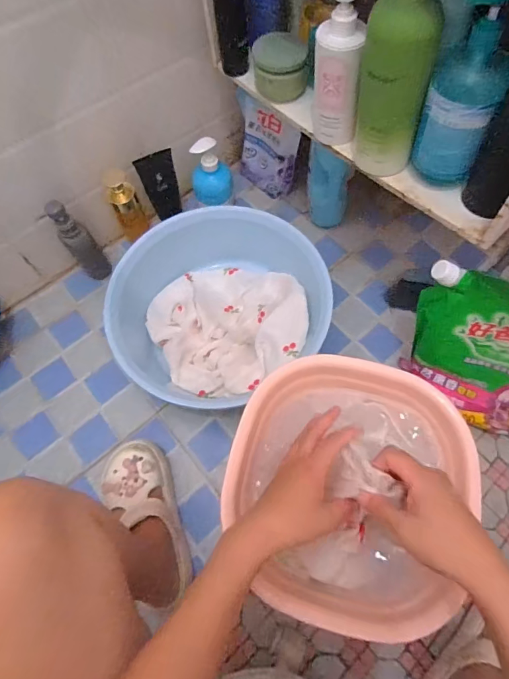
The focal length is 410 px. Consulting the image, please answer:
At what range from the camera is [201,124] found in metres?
0.853

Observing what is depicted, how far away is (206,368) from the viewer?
2.522 feet

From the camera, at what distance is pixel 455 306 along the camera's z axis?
59.1cm

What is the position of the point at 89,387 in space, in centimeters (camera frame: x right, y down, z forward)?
(-31.9, 8.9, 82.5)

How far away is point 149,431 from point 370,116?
2.110 feet

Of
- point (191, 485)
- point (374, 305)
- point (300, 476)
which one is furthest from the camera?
point (374, 305)

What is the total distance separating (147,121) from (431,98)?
0.568 m

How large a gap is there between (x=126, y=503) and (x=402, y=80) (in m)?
0.696

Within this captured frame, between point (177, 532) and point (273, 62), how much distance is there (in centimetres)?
73.1

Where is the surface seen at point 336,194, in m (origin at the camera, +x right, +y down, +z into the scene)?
(0.174, -0.307, 0.830)

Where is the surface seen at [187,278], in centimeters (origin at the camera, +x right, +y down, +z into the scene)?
(-13.8, -13.0, 85.4)

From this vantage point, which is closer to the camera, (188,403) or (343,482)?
(343,482)

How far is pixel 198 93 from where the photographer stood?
0.802 m

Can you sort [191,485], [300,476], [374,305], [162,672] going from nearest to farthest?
[162,672] < [300,476] < [191,485] < [374,305]

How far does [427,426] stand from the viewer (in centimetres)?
50.3

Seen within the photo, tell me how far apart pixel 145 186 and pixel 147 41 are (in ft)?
0.831

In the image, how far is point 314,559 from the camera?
0.465m

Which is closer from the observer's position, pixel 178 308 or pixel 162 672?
pixel 162 672

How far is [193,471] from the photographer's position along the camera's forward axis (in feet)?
2.484

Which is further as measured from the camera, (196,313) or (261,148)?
(261,148)

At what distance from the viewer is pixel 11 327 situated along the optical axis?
2.861ft

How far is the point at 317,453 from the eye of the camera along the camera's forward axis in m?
0.419

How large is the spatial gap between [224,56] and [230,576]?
71.7 cm
